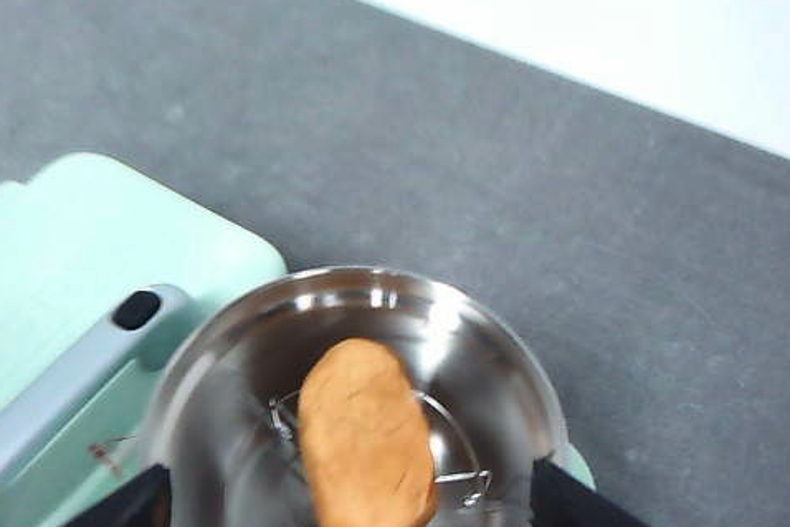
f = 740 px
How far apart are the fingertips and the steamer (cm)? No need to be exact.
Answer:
The distance from the fingertips to the steamer is 18 centimetres.
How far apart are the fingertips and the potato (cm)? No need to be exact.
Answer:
The distance from the fingertips to the potato is 15 centimetres.
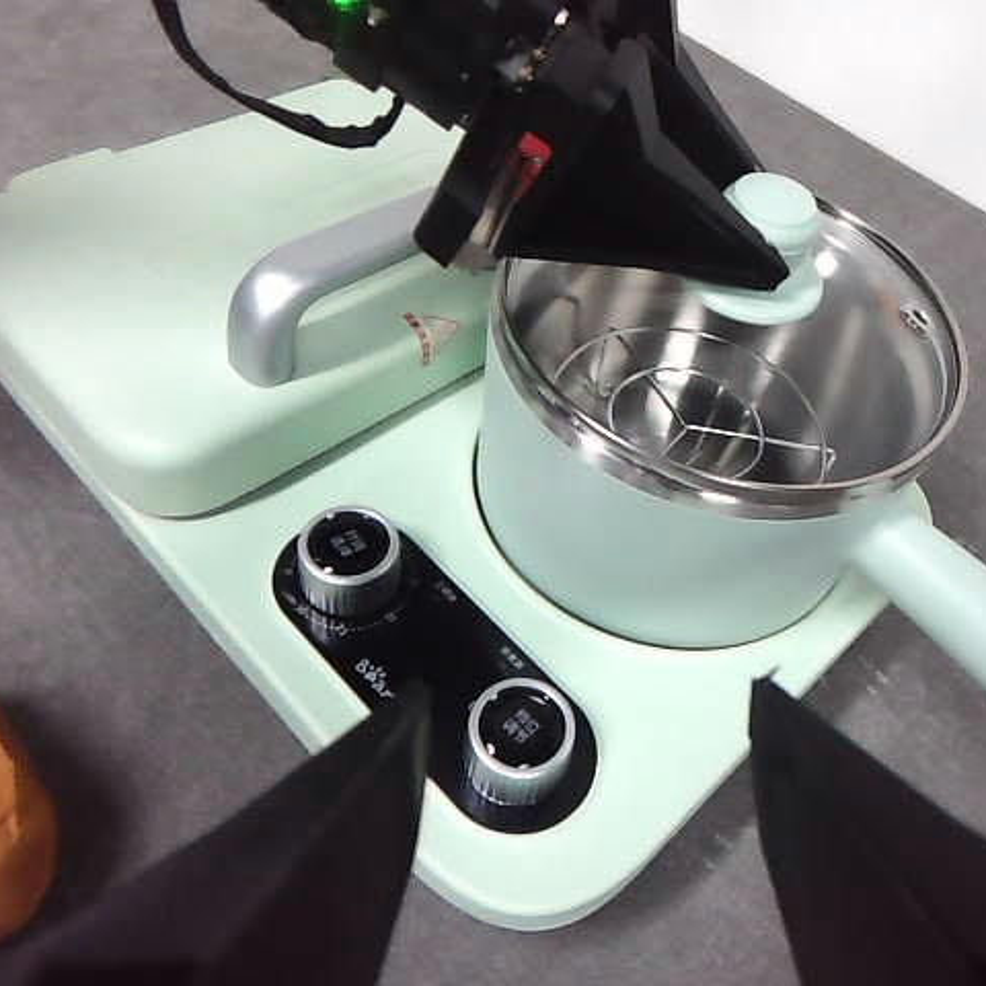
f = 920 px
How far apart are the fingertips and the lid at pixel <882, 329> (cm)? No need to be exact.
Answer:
The distance from the fingertips to the lid at pixel <882, 329> is 25 centimetres.
